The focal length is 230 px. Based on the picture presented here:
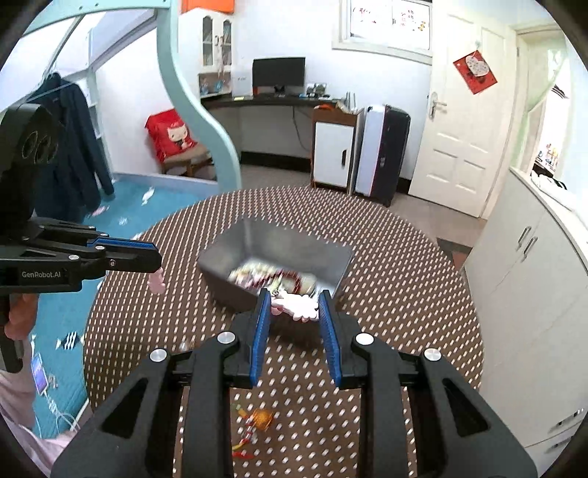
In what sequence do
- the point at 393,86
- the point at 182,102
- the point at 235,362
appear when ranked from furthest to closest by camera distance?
the point at 393,86
the point at 182,102
the point at 235,362

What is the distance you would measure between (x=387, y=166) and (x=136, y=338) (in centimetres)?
176.7

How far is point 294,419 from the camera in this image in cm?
16.2

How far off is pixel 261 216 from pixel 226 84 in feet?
7.20

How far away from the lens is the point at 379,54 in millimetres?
1351

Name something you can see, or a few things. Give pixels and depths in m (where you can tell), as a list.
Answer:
- white cloud-shaped charm (297, 304): 0.126 m
- pink charm (157, 283)

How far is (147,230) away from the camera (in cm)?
37.1

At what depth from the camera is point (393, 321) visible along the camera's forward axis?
24.4cm

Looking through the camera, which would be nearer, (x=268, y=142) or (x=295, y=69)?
(x=295, y=69)

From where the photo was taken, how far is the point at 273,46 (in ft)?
5.12

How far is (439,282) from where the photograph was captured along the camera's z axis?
28.4cm

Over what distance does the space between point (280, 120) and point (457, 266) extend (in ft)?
6.77

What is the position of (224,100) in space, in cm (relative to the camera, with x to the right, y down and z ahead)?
(-61.5, -124.5, 168.3)

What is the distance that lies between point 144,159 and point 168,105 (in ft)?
1.68

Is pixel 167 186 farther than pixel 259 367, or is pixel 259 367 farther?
pixel 167 186

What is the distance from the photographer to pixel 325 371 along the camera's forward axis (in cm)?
20.1

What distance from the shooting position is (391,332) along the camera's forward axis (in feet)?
0.77

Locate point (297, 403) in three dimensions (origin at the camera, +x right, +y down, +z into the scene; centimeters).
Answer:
(0.4, 15.5, 17.5)
